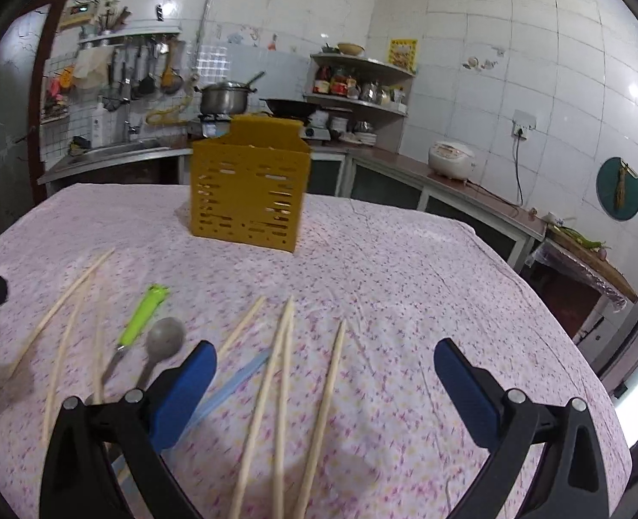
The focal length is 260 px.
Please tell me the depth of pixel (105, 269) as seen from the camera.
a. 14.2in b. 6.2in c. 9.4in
c
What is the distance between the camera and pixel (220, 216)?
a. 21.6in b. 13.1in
b
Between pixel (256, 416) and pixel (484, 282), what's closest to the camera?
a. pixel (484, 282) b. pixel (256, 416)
b
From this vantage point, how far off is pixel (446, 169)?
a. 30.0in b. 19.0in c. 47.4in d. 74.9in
c
